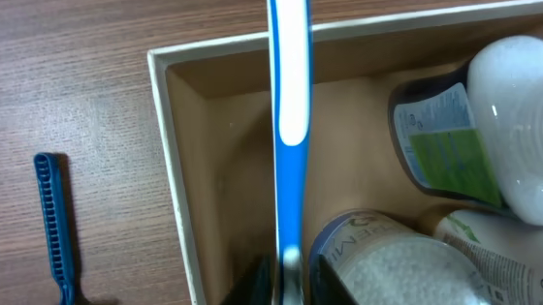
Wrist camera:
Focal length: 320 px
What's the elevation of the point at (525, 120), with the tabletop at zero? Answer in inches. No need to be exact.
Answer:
5 inches
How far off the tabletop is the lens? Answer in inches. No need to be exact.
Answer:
9 inches
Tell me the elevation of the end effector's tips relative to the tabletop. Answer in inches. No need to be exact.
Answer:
5 inches
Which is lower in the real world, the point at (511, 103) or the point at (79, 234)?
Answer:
the point at (79, 234)
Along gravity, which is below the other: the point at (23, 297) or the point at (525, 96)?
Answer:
the point at (23, 297)
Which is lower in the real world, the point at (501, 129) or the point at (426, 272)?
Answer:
the point at (426, 272)
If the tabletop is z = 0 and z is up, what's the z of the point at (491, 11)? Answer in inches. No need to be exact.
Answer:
4 inches
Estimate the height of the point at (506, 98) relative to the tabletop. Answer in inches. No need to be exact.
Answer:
4 inches
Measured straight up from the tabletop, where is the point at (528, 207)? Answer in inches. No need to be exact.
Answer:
4 inches
